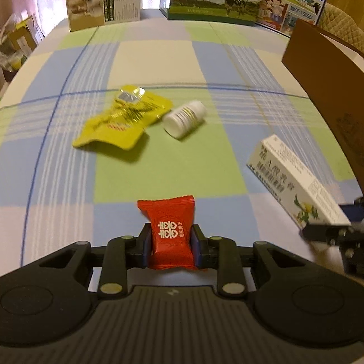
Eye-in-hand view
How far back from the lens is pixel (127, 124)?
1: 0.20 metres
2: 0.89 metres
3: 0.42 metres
1: 0.20 metres
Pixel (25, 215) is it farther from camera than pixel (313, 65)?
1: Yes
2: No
2: No
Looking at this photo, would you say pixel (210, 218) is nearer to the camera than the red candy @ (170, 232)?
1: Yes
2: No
2: No
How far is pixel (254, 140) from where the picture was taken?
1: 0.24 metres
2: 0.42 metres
1: 0.24 metres
